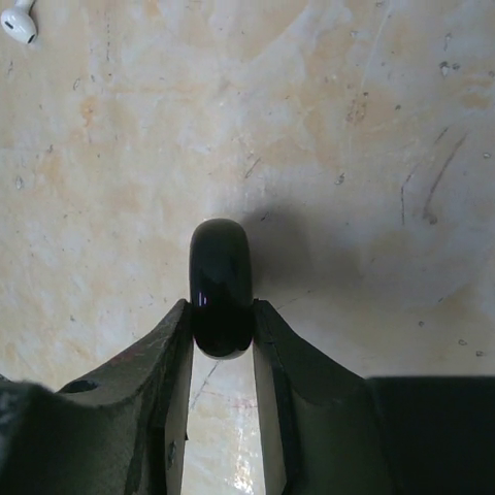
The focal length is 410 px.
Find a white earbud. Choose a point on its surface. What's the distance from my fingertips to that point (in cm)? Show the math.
Where the fingertips would meet: at (226, 305), depth ~ 14.9 cm
White earbud: at (18, 23), depth ~ 19.8 cm
Forward = object depth - fingertip depth = 19.8 - 14.9 = 4.9 cm
Right of the fingertips ~ -10.5 cm
Down from the fingertips ~ -13.3 cm
Total distance = sqrt(forward**2 + right**2 + down**2) = sqrt(4.9**2 + (-10.5)**2 + (-13.3)**2) = 17.6 cm
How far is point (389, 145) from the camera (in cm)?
12.4
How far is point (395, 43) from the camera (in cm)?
11.6
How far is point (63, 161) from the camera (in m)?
0.218
